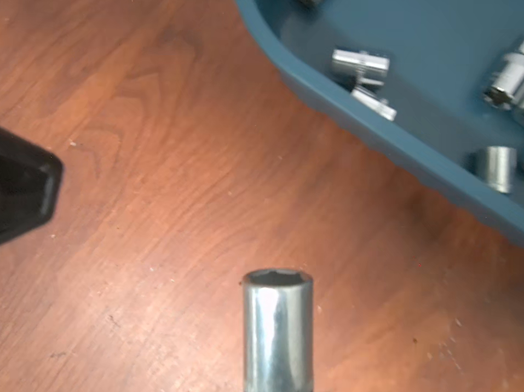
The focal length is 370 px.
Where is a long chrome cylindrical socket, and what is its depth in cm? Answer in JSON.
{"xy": [278, 291], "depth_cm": 8.1}
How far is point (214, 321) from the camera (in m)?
0.186
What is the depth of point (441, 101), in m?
0.179
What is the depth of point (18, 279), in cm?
19.1
